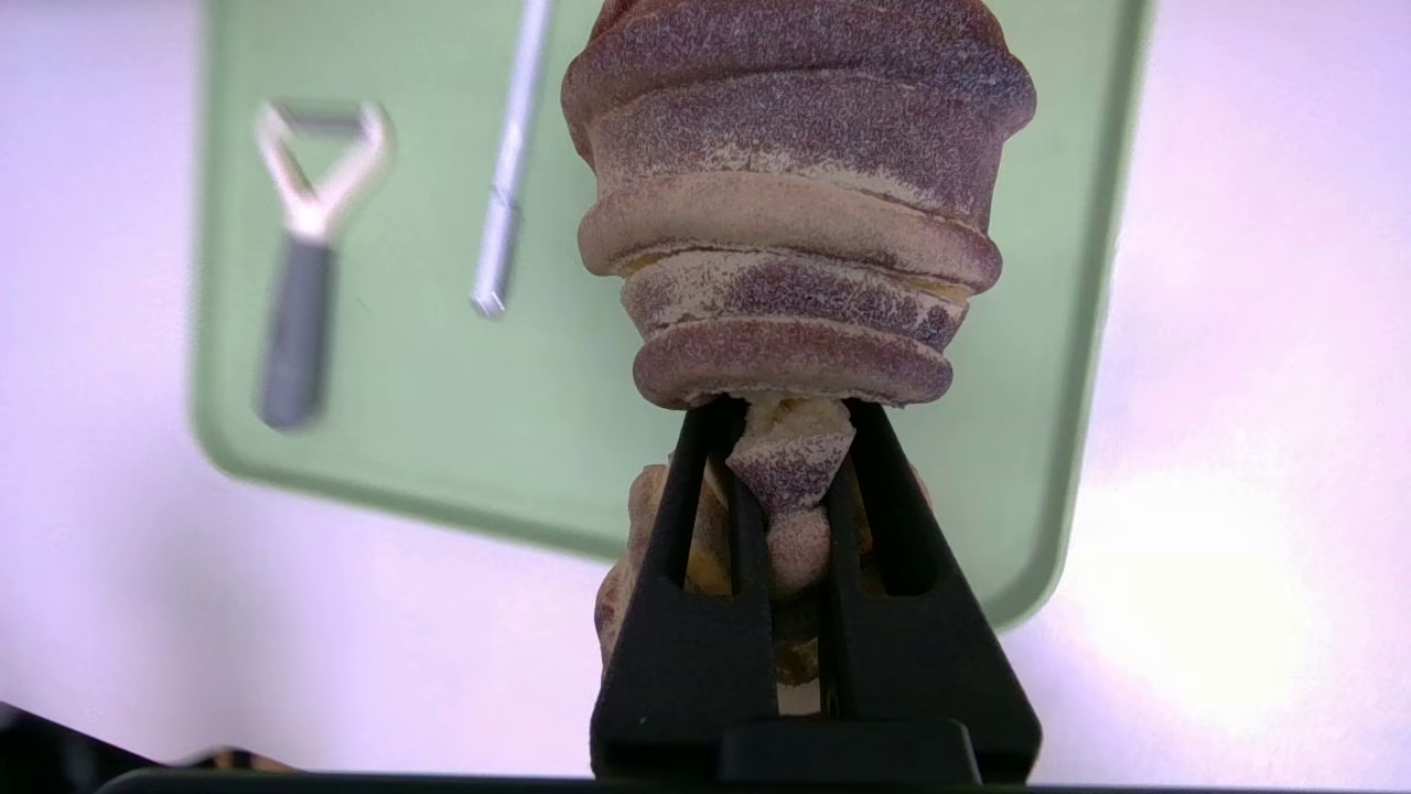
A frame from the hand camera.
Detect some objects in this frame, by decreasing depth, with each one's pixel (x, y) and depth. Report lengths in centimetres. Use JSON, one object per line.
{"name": "vegetable peeler", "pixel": [295, 352], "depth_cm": 31.0}
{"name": "green tray", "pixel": [532, 424], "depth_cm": 29.6}

